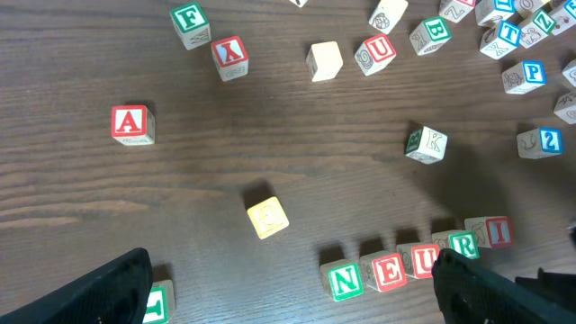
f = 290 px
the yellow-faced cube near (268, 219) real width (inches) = 1.2
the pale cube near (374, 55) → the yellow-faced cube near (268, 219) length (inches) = 8.4
